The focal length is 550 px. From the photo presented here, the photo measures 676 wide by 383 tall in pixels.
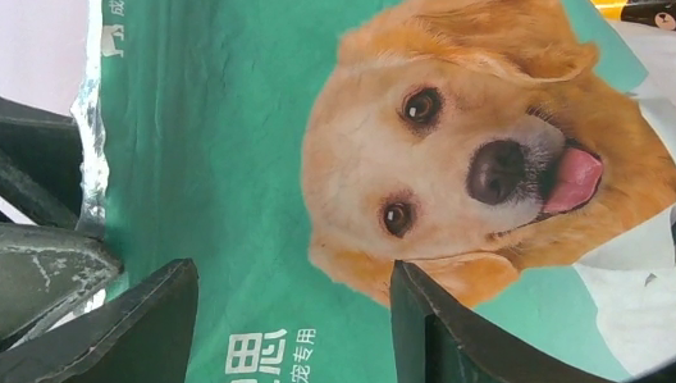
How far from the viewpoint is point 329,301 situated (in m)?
0.196

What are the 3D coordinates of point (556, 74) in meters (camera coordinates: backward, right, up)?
(-0.175, 0.068, 0.036)

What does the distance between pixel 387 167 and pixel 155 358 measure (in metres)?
0.102

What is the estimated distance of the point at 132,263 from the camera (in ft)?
0.516

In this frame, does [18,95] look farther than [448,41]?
Yes

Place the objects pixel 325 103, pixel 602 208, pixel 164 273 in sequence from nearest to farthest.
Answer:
pixel 164 273 → pixel 325 103 → pixel 602 208

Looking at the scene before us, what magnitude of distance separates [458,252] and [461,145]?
0.040 m

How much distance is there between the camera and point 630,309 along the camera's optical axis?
215mm

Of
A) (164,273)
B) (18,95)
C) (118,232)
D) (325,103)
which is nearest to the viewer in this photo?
(164,273)

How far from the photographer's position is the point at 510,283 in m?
0.205

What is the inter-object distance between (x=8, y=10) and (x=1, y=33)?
32 millimetres

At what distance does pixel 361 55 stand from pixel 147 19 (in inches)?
2.47

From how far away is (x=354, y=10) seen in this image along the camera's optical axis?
16.3cm

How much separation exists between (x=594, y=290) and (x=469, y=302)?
4.9 cm

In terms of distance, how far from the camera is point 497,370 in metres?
0.074

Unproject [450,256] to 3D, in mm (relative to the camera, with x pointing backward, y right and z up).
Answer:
(-198, 40, -23)

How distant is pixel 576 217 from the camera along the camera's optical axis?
19.9cm

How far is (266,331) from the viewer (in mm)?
194

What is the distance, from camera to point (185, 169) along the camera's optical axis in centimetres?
16.5

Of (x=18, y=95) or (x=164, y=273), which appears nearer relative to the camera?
(x=164, y=273)

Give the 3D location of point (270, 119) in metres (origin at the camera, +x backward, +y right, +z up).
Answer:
(-0.173, -0.021, 0.022)

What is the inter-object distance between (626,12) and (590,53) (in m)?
0.223

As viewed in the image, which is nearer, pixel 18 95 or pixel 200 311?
pixel 200 311
